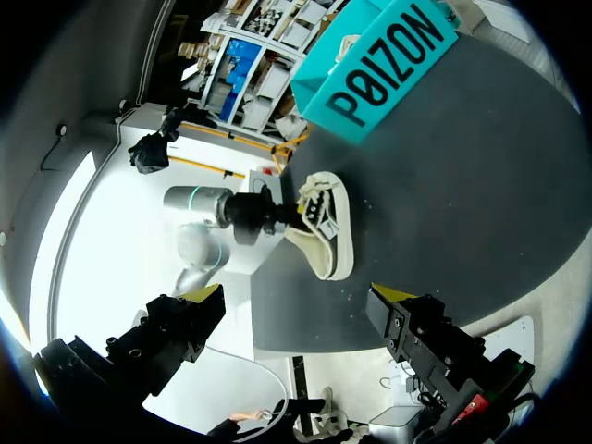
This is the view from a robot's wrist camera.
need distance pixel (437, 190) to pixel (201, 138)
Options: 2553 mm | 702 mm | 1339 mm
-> 2553 mm
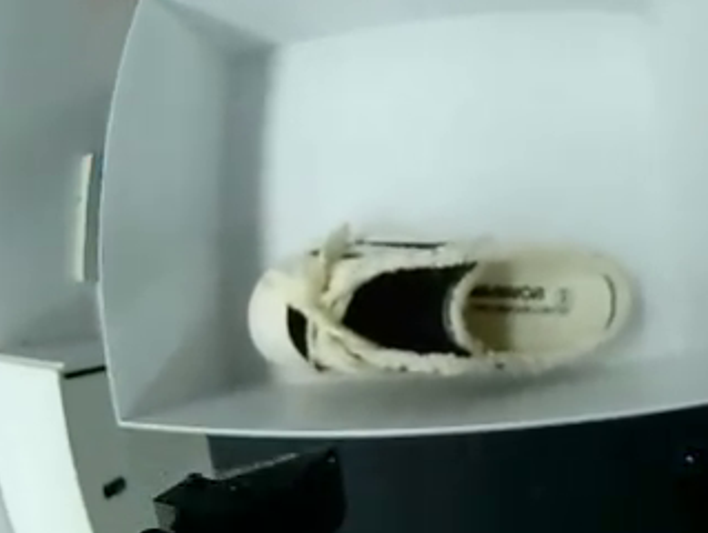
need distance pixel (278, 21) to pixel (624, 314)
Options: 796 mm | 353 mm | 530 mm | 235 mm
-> 353 mm
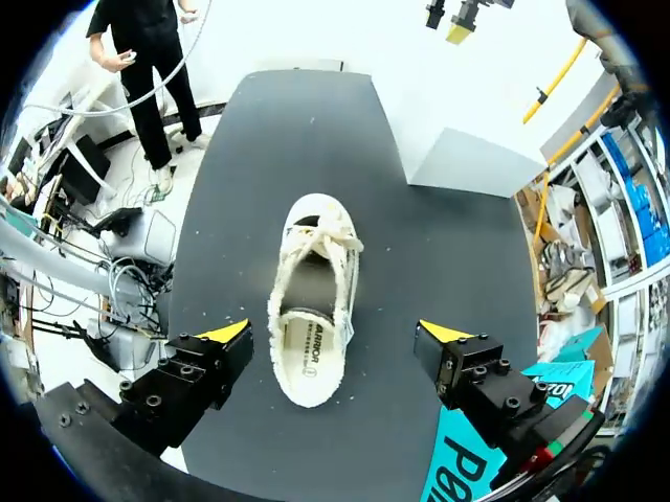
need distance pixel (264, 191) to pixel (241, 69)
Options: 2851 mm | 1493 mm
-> 1493 mm
